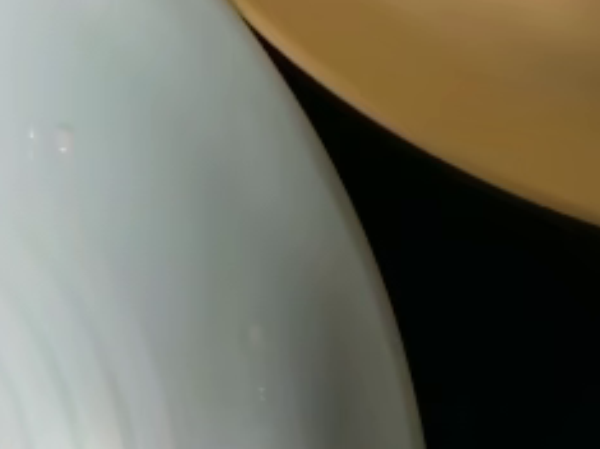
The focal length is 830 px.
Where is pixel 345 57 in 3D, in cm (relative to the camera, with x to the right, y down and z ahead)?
(0.5, -1.8, 9.2)

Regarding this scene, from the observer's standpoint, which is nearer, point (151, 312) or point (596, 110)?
point (596, 110)

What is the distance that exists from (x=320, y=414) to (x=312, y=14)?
0.161 ft

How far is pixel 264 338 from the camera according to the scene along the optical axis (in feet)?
0.362

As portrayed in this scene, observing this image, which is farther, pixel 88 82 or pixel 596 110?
pixel 88 82

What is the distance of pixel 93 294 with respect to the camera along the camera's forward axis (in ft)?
0.393

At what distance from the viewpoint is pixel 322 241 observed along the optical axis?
10.4cm

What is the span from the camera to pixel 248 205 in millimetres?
110

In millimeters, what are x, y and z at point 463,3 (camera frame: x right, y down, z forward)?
(19, -25, 95)

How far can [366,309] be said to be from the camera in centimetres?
10.2

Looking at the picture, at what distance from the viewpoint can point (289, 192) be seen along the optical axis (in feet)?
0.348

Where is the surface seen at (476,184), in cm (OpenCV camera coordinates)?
(2.2, -0.5, 10.2)

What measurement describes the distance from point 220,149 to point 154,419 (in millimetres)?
38

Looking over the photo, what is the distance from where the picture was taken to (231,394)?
113 mm

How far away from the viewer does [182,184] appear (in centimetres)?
11.5

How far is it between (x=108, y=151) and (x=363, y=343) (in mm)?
44

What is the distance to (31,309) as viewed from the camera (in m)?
0.122

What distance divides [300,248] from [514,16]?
0.126 ft

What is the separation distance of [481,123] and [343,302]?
2.9cm
